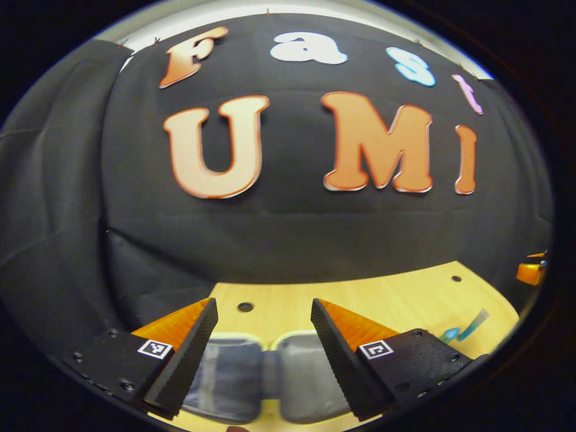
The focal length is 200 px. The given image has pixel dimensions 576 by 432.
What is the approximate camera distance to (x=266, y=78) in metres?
0.405

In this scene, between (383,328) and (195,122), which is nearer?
(383,328)

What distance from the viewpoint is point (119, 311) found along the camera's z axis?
17.49 inches

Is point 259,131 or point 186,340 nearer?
point 186,340

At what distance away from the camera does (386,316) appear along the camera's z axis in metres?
0.474

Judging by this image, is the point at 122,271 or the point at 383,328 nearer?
the point at 383,328

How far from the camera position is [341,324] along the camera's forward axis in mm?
97

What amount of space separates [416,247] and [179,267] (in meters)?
0.921

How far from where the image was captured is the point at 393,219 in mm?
576

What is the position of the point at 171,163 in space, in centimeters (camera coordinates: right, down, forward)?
(-34.2, -18.2, 47.5)

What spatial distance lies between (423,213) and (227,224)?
67.1cm

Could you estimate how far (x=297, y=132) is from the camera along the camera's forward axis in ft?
1.525

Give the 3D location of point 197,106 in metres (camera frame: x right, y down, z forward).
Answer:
(-0.245, -0.358, 0.417)

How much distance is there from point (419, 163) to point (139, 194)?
0.921m

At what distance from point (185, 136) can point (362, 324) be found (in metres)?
0.587

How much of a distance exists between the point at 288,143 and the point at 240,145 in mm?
128

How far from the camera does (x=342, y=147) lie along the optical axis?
47.7 centimetres

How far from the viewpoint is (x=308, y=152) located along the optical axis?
0.486 metres

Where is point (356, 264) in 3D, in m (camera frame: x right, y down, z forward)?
(0.250, 0.193, 0.639)

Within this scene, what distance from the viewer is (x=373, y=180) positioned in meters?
0.517

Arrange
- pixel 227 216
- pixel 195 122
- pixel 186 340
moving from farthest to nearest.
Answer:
pixel 227 216
pixel 195 122
pixel 186 340

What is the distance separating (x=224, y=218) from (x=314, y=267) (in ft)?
1.172

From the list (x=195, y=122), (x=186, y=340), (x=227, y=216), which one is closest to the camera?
(x=186, y=340)
